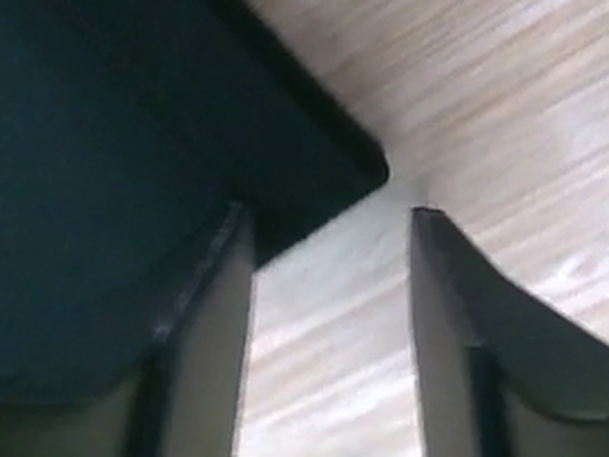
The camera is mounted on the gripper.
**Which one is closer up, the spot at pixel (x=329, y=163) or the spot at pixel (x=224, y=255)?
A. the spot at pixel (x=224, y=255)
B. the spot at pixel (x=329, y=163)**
A. the spot at pixel (x=224, y=255)

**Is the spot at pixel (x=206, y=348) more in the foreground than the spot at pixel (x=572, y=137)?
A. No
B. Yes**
B. Yes

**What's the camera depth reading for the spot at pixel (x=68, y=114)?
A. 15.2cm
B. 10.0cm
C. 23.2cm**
A. 15.2cm

